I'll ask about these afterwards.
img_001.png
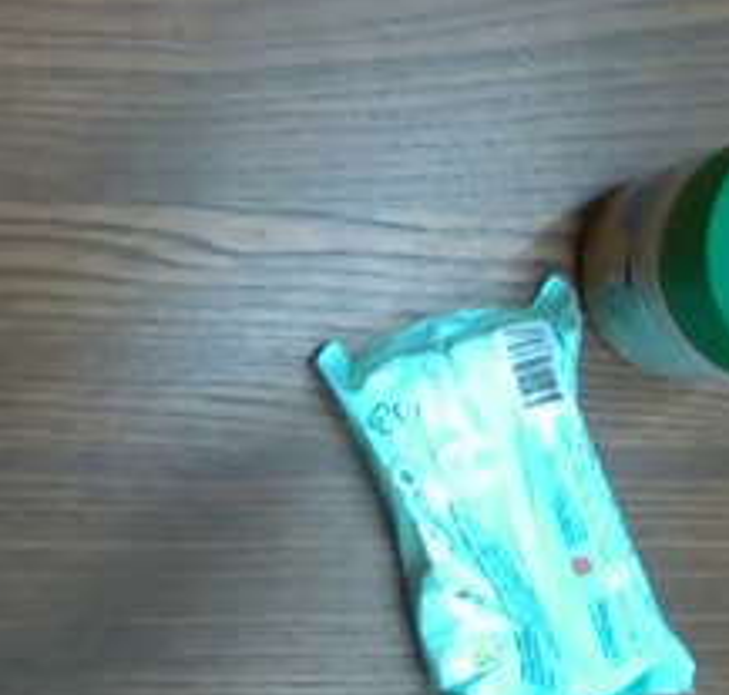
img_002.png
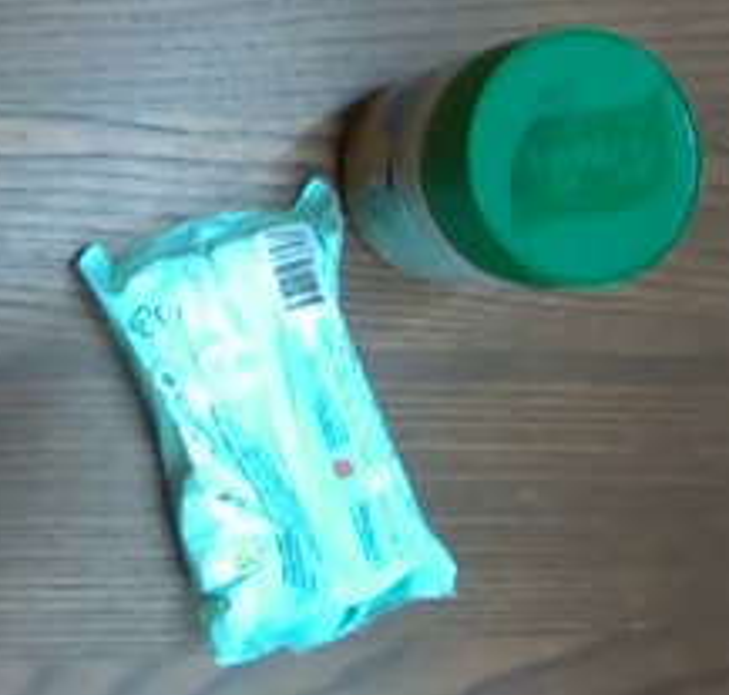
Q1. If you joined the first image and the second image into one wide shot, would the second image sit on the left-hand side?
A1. No

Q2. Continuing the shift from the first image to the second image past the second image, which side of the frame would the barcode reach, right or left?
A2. Left

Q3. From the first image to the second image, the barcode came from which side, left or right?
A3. Right

